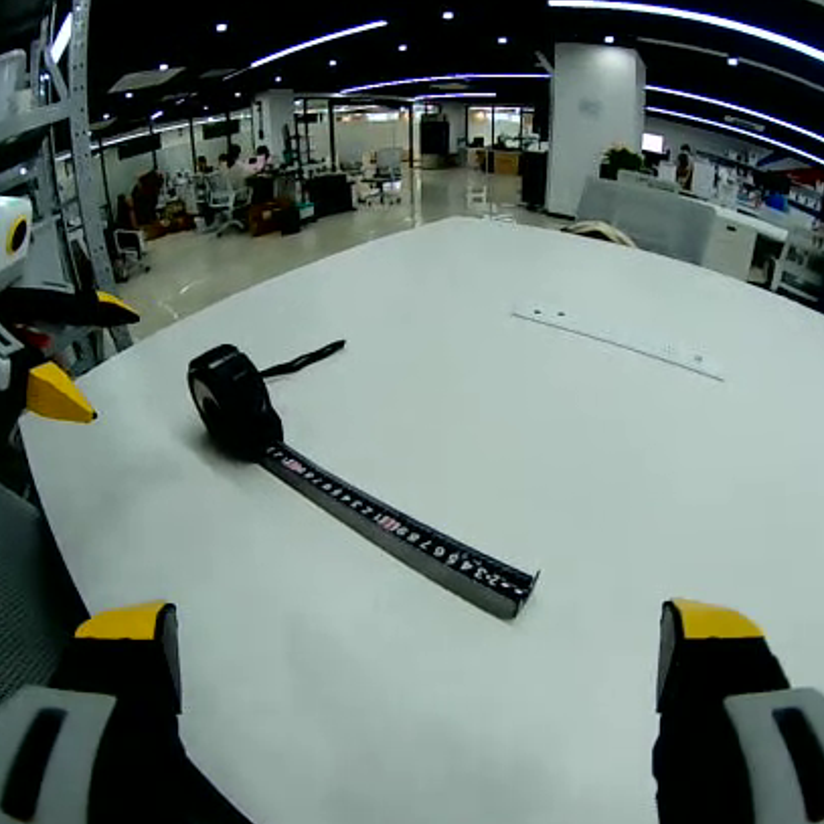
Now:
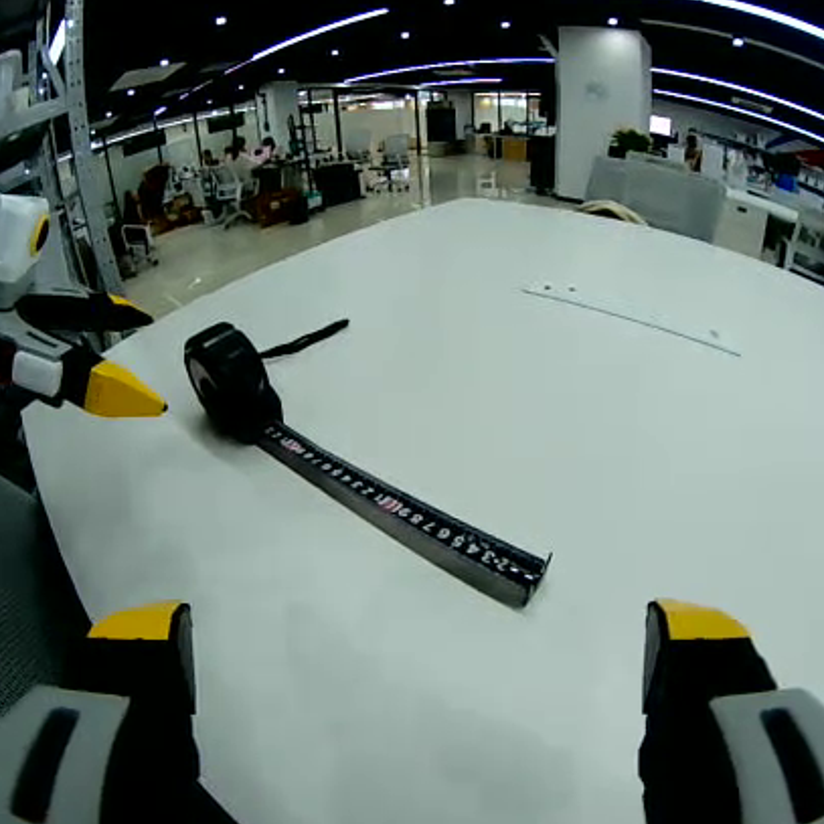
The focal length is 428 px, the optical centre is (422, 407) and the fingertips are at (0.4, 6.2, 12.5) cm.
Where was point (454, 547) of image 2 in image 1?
[448, 564]
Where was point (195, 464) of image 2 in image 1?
[196, 480]
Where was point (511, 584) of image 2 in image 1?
[501, 598]
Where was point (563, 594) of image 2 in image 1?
[551, 608]
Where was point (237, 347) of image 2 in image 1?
[242, 369]
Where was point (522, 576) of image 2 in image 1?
[512, 590]
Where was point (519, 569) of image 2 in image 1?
[509, 585]
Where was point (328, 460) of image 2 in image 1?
[329, 480]
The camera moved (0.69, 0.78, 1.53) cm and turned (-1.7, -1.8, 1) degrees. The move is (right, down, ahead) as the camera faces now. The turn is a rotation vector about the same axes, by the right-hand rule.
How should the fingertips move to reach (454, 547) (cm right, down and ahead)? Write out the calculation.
Same point in image 1: (448, 564)
Lens distortion: small
With the camera's turn undone = (448, 564) rotated by (1.7, 1.8, -1) degrees = (464, 550)
Parallax in x = 464 − 454 = 10 px
Pixels from centre = 464 − 422 = 42 px
Depth = (focal length × move right − pixels from centre × move ahead) ÷ parallax = (428 × 0.69 − 42 × 1.53) ÷ 10 = (295.32 − 64.26) ÷ 10 = 231.06 ÷ 10 = 23.1 cm
Right of the camera ≈ 1.8 cm
Down from the camera ≈ 7.9 cm
From the fingertips = (right, down, depth) − fingertips = (1.8, 7.9, 23.1) − (0.4, 6.2, 12.5) = (1.4, 1.7, 10.6) cm
Is that point where the fingertips would close? no
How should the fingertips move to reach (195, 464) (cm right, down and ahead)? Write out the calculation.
Same point in image 1: (196, 480)
Lens distortion: large, but it mostly cancels out here
With the camera's turn undone = (196, 480) rotated by (1.7, 1.8, -1) degrees = (215, 470)
Parallax in x = 215 − 195 = 20 px
Pixels from centre = 215 − 422 = -207 px
Depth = (focal length × move right − pixels from centre × move ahead) ÷ parallax = (428 × 0.69 − (-207) × 1.53) ÷ 20 = (295.32 − (-316.71)) ÷ 20 = 612.03 ÷ 20 = 30.6 cm
Right of the camera ≈ -18.2 cm
Down from the camera ≈ 4.6 cm
From the fingertips = (right, down, depth) − fingertips = (-18.2, 4.6, 30.6) − (0.4, 6.2, 12.5) = (-18.6, -1.6, 18.1) cm
Is that point where the fingertips would close? no
